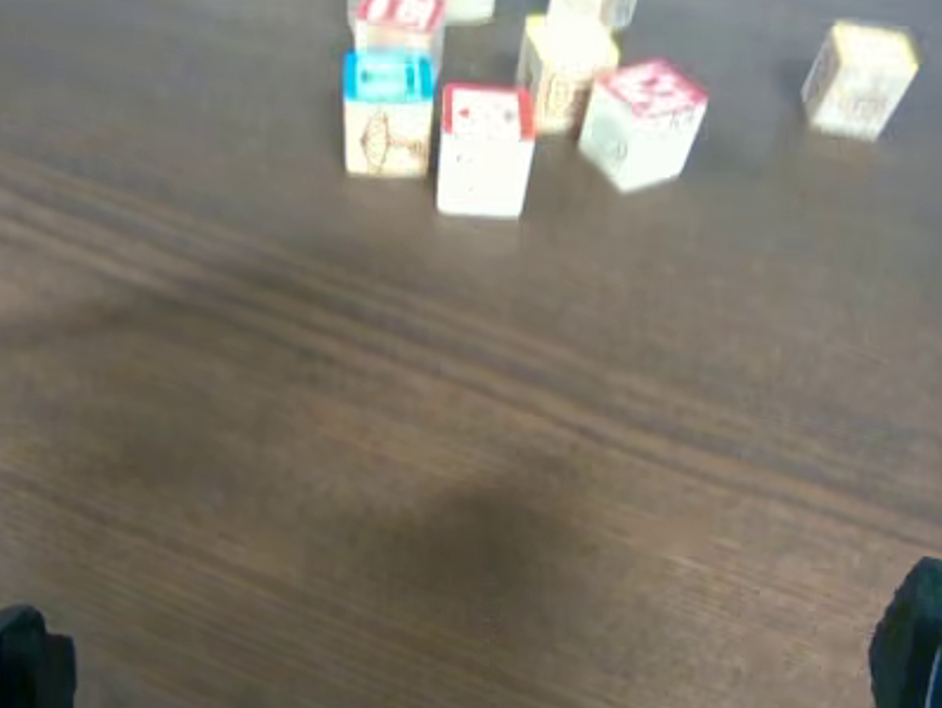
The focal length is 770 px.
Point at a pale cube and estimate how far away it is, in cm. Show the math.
Position in the image: (644, 114)
Edge pixels: (616, 186), (664, 62)
Span in pixels = √((664 - 616)² + (186 - 62)²) = 133 px
Physical span ≈ 4.9 cm
Distance from the camera = focal length · physical span / span in pixels = 770 · 4.9 / 133 = 28.4 cm
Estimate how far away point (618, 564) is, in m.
0.192
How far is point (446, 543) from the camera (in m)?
0.192
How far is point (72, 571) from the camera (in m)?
0.180
